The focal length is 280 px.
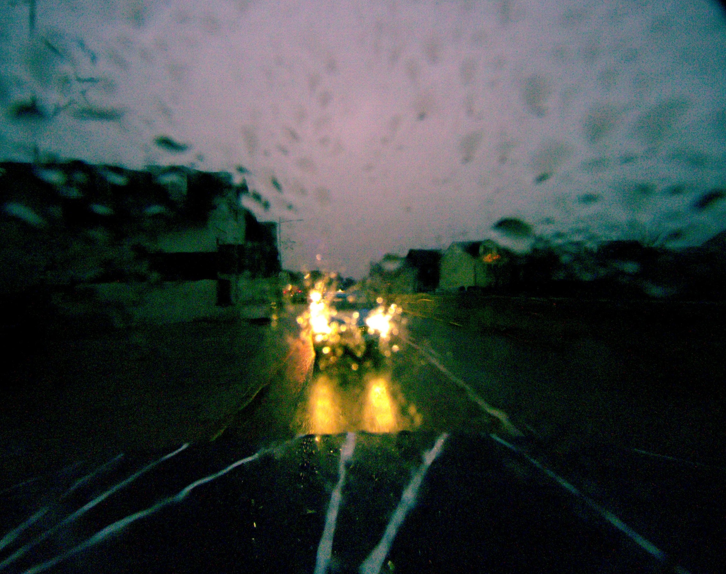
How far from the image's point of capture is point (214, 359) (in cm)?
689

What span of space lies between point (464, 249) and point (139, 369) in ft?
152

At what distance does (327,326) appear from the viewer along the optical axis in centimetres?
639

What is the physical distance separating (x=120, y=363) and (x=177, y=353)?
1280mm

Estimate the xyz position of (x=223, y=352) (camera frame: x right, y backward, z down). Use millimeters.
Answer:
(-3988, -7726, 1873)

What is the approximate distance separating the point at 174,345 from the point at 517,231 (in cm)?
4353

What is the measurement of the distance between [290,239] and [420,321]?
1654 centimetres

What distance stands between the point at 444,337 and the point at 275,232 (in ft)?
109

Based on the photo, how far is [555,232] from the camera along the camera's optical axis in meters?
35.4

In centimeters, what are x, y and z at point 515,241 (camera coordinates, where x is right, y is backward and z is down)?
(2074, -3868, -612)

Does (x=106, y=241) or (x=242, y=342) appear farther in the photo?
(x=106, y=241)

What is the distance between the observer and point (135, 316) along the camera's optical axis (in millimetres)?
13082

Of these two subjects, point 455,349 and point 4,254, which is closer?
point 455,349

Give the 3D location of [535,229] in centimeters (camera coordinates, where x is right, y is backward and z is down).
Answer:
(2209, -3664, -734)

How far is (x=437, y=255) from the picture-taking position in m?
63.3

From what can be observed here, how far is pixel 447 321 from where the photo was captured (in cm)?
1333

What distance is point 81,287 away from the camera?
12.6 m

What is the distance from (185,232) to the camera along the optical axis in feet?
54.2

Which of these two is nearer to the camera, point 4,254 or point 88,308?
point 88,308

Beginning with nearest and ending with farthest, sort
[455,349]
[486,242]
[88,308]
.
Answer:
[455,349], [88,308], [486,242]

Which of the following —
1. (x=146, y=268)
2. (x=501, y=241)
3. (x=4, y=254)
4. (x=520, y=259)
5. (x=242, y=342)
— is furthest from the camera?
(x=501, y=241)

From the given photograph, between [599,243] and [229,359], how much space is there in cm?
5922

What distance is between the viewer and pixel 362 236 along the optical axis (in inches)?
248
